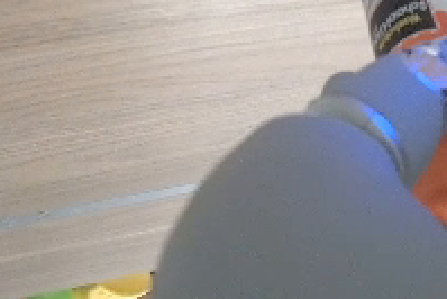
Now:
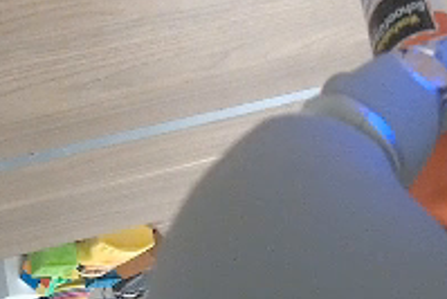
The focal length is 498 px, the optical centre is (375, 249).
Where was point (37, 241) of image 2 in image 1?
[35, 287]
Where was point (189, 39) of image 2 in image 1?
[204, 119]
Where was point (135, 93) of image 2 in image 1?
[148, 163]
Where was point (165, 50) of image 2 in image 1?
[180, 128]
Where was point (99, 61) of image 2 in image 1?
[116, 137]
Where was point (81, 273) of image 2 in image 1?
out of view
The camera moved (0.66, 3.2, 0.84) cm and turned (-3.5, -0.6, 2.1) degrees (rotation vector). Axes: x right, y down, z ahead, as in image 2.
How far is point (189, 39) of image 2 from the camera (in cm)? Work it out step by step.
Match in image 1: (204, 119)
Lens distortion: small, but non-square pixels can throw off triangulation
Estimated depth ~ 35.9 cm
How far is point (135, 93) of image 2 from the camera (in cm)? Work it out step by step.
Match in image 1: (148, 163)
Lens distortion: small, but non-square pixels can throw off triangulation
Estimated depth ~ 40.5 cm
